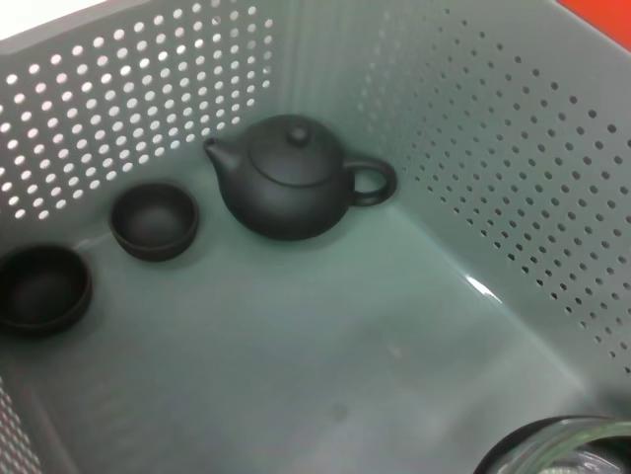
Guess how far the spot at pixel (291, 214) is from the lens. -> 32.0 centimetres
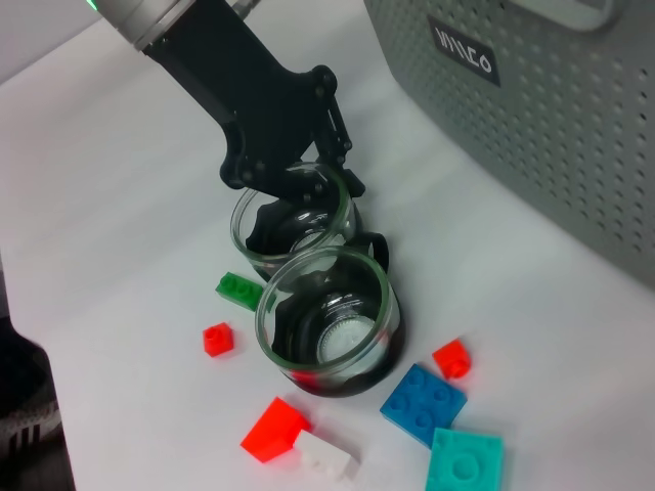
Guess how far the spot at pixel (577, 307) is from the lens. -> 32.0 centimetres
